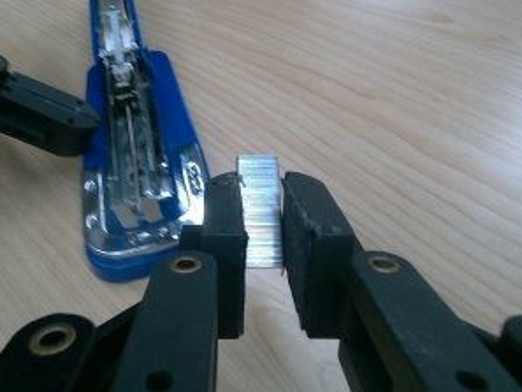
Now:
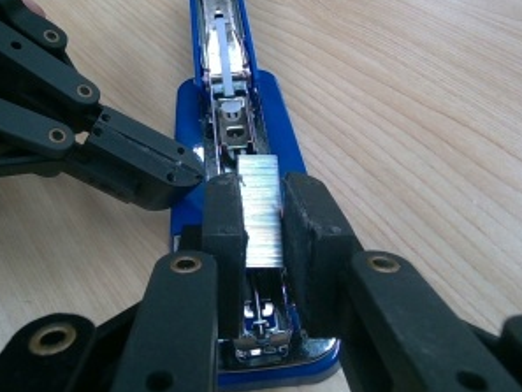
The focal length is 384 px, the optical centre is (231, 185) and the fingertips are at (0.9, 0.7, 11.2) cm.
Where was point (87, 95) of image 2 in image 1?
out of view
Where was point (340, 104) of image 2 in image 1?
[223, 71]
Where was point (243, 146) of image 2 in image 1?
[131, 97]
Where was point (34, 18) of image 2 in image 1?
out of view
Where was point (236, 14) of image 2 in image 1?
[126, 6]
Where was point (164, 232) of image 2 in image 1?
[78, 177]
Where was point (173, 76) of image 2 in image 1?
[85, 65]
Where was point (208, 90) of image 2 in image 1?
[103, 63]
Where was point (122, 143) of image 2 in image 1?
[29, 97]
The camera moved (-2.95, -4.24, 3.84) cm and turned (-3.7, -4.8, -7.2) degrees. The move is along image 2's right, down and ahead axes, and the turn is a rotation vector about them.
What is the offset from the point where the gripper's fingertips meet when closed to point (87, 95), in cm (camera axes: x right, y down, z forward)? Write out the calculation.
Match in image 1: out of view, so can't triangulate
Depth ≈ 12.3 cm
Right of the camera = (x - centre x) × depth / focal length = (87 - 231) × 12.3 / 384 = -4.6 cm
Down from the camera = (y - centre y) × depth / focal length = (95 - 185) × 12.3 / 384 = -2.9 cm
From the fingertips = (right, down, depth) - fingertips = (-4.6, -2.9, 12.3) - (0.9, 0.7, 11.2) = (-5.5, -3.6, 1.1) cm
Would the fingertips close on that exact spot? no
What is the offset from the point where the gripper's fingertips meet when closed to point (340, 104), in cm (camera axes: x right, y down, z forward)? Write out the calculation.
Match in image 1: (223, 71)
Lens distortion: small
Corrected for the turn = (223, 71) rotated by (3.7, 4.8, 7.2) degrees = (272, 45)
Disparity in x = 272 - 340 = -68 px
Pixels from centre = 272 - 231 = 41 px
Depth = (focal length × move right - pixels from centre × move ahead) / disparity = (384 × (-2.95) - 41 × 3.84) / (-68) = (-1132.8 - 157.44) / (-68) = -1290.24 / (-68) = 19.0 cm
Right of the camera = (x - centre x) × depth / focal length = (340 - 231) × 19.0 / 384 = 5.4 cm
Down from the camera = (y - centre y) × depth / focal length = (104 - 185) × 19.0 / 384 = -4.0 cm
From the fingertips = (right, down, depth) - fingertips = (5.4, -4.0, 19.0) - (0.9, 0.7, 11.2) = (4.5, -4.7, 7.8) cm
Would the fingertips close on that exact spot? no
